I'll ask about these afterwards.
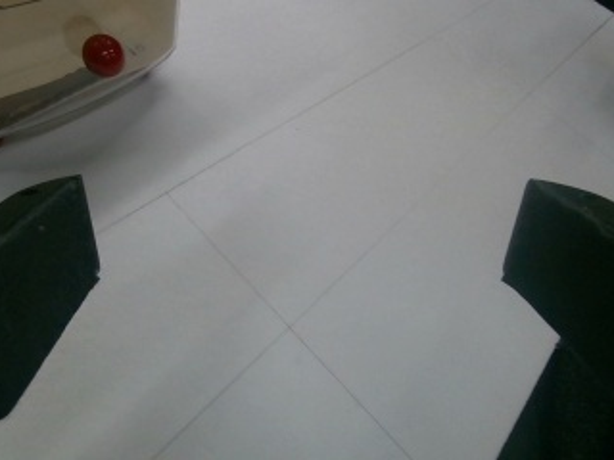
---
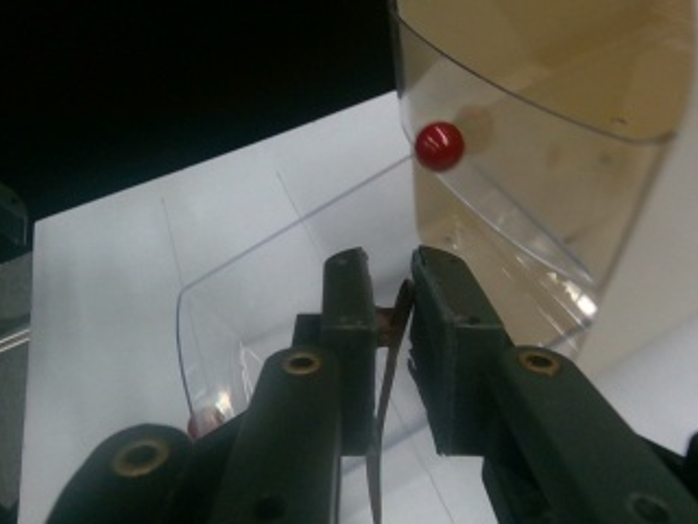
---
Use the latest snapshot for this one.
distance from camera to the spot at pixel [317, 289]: 11.8 inches
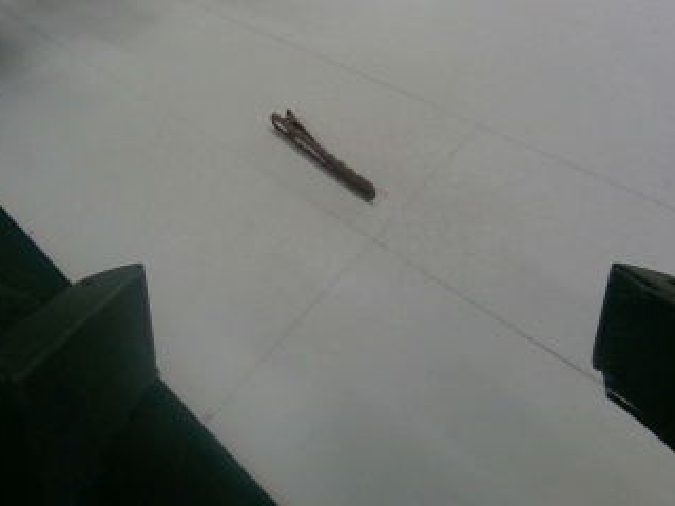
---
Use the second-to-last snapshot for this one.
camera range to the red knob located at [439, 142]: 6.2 inches
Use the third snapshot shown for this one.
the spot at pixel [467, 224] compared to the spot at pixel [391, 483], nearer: The spot at pixel [391, 483]
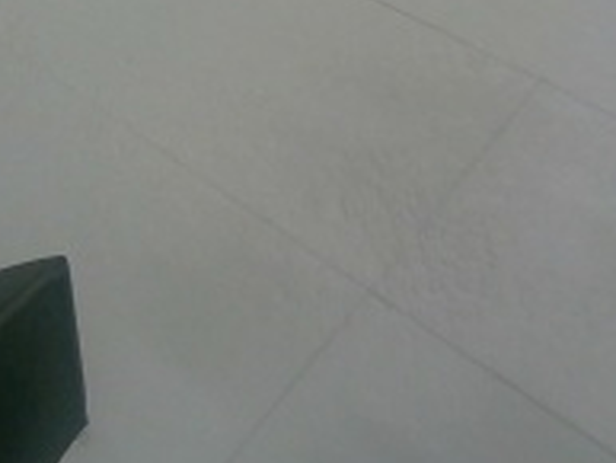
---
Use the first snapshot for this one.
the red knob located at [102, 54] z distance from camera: 6.5 inches
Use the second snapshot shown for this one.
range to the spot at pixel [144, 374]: 11.1 inches
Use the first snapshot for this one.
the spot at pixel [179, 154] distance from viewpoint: 8.8 inches
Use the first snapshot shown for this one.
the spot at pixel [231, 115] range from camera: 9.7 inches
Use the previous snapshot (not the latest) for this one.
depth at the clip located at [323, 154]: 9.6 inches
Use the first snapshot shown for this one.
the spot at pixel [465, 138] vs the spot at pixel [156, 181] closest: The spot at pixel [156, 181]
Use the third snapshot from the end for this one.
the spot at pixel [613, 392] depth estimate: 9.1 inches
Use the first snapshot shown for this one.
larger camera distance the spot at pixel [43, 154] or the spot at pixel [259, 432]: The spot at pixel [43, 154]
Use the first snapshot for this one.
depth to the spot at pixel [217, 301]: 7.5 inches
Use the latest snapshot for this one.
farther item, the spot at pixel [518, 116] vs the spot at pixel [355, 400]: The spot at pixel [518, 116]
